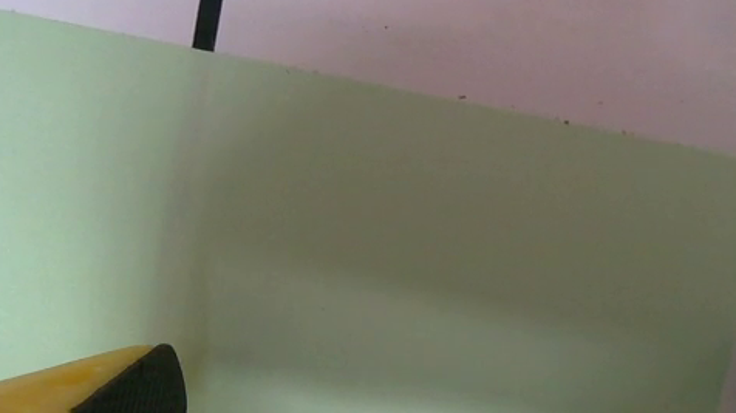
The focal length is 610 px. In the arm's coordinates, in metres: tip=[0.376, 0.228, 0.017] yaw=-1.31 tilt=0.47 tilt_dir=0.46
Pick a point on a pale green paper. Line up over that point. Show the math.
Pale green paper: at (432, 305)
Where the gripper would land: (476, 364)
Error right in the image ≈ -0.007 m
Error up in the image ≈ 0.009 m
Image right, in the arm's axes = (cos(yaw), sin(yaw)) = (cos(-1.31), sin(-1.31)) = (0.258, -0.966)
Image up, in the arm's axes = (-sin(yaw), cos(yaw)) = (0.966, 0.258)
Move = error right · image right + error up · image up = -0.007 · (0.258, -0.966) + 0.009 · (0.966, 0.258) = (0.007, 0.009) m
Target = tip + move = (0.376, 0.228) + (0.007, 0.009) = (0.383, 0.237) m
Distance to move = √(0.007² + 0.009²) = 0.011 m
Lined up already (within 0.02 m)? 0.011 < 0.02, so yes
